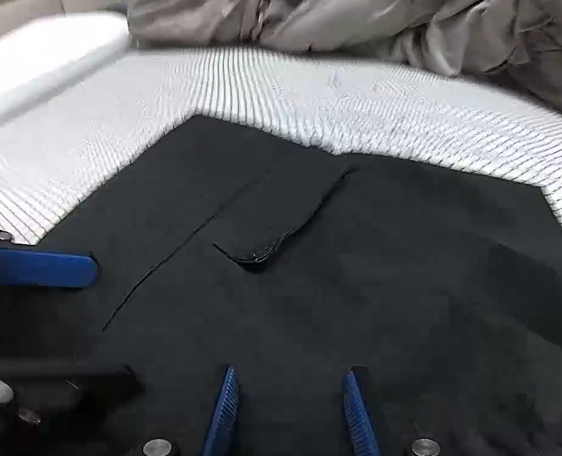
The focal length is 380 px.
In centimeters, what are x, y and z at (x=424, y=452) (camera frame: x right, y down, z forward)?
(3.4, 5.1, 7.1)

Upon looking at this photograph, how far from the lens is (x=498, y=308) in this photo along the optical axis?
166 millimetres

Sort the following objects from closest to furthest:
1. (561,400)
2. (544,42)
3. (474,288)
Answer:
(561,400), (474,288), (544,42)

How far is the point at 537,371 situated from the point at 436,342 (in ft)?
0.175

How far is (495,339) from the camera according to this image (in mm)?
150

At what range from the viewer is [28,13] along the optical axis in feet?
2.872

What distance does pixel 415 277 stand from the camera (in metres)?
0.184

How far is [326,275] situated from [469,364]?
0.270 feet

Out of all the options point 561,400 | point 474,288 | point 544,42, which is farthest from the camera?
point 544,42

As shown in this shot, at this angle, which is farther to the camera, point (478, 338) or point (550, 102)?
point (550, 102)

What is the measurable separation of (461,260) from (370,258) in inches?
2.15

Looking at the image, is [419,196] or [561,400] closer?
[561,400]

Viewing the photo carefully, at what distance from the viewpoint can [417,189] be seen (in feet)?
0.812

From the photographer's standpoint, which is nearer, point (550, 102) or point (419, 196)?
point (419, 196)

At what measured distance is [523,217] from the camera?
8.82 inches

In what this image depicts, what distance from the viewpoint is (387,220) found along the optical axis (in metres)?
0.223

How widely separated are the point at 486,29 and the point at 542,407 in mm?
506

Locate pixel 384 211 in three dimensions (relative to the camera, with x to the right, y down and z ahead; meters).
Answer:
(0.065, -0.011, 0.230)

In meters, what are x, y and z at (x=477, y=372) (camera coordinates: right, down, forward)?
(0.085, 0.059, 0.137)

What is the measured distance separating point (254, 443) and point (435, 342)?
9.1 cm

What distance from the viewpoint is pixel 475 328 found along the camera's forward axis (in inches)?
6.14

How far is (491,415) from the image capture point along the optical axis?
0.120 metres

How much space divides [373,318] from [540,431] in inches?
3.70
